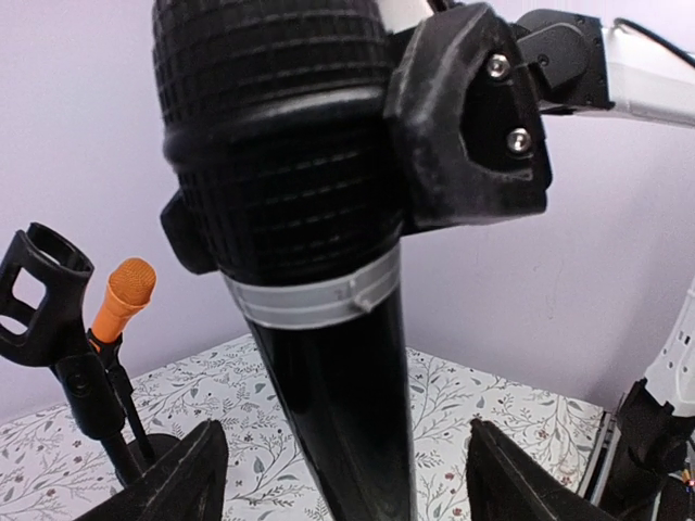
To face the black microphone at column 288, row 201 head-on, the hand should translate 9 millimetres to the left and 71 millimetres up.
